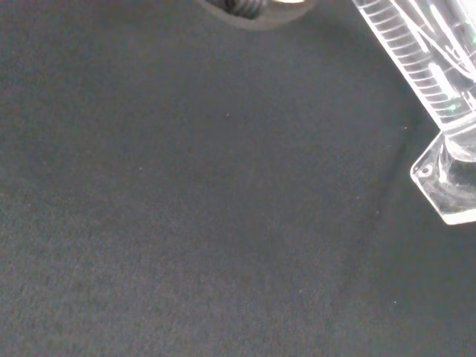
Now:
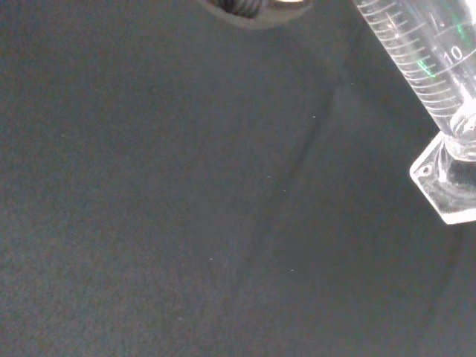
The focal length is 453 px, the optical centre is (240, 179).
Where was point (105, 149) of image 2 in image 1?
[183, 179]
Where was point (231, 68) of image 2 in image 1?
[306, 84]
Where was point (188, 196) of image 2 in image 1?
[270, 223]
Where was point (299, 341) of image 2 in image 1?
out of view
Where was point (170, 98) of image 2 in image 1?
[244, 122]
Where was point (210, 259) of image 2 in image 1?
[299, 291]
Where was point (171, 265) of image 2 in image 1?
[257, 298]
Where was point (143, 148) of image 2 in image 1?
[220, 175]
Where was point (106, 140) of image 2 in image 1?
[183, 170]
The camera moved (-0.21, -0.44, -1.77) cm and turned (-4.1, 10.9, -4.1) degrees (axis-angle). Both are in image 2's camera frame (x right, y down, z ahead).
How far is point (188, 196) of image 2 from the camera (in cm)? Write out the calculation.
In image 1: (270, 223)
Lens distortion: small
With the camera's turn undone = (270, 223) rotated by (4.1, -10.9, 4.1) degrees = (182, 189)
Disparity in y = 189 - 196 = -7 px, too small to triangulate
Estimated depth: about 28.9 cm
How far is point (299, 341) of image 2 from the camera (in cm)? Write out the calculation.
In image 1: out of view, so can't triangulate
Estimated depth: about 35.6 cm
